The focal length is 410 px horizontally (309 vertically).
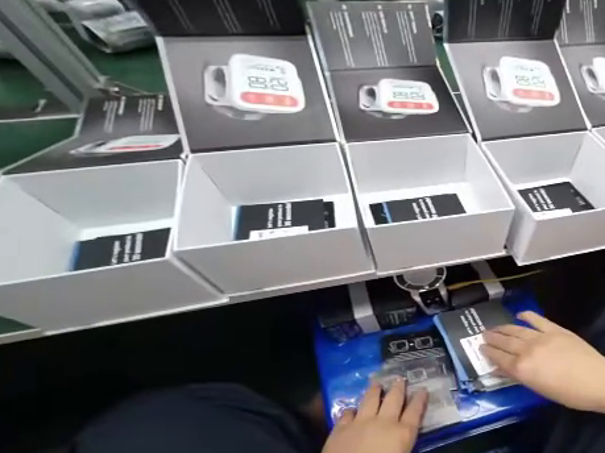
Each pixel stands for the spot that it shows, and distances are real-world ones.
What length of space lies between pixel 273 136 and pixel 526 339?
1.067ft

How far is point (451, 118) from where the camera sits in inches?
14.89

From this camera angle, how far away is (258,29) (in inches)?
15.53

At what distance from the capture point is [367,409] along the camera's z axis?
41.6 cm

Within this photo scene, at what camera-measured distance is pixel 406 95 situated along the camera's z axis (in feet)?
1.319

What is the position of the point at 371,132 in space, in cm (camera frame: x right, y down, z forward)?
(5.8, -11.1, 38.1)

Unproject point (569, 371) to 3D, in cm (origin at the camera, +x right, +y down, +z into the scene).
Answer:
(21.1, 16.5, 29.1)

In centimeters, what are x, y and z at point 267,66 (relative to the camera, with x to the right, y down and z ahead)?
(-2.4, -17.7, 39.7)

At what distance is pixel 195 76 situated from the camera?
40.3cm

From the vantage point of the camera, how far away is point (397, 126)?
0.381 m

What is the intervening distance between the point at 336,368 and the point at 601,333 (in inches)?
12.29

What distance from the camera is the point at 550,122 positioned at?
13.29 inches

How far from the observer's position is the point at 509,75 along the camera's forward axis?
0.352 m

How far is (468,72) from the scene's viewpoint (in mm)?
360
